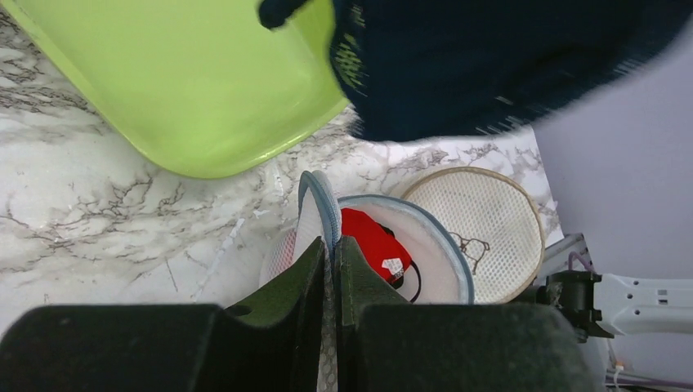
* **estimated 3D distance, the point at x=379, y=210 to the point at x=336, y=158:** 0.150 meters
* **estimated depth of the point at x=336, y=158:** 0.428 meters
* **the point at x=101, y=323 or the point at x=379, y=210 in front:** the point at x=101, y=323
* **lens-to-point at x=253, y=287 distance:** 0.343 meters
